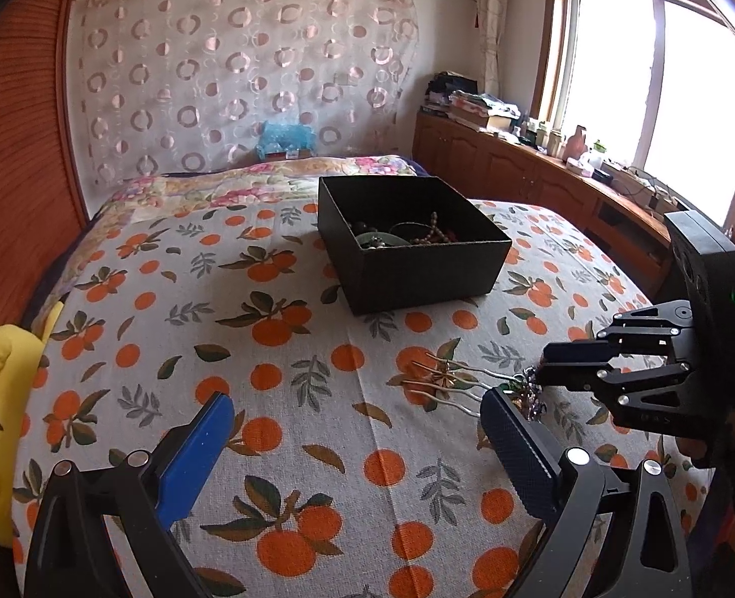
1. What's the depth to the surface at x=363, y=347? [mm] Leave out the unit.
201
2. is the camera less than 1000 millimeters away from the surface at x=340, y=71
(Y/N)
N
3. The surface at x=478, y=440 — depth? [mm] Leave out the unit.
159
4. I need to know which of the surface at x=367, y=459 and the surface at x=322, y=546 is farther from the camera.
surface at x=367, y=459
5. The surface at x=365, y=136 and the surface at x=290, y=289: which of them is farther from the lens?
surface at x=365, y=136
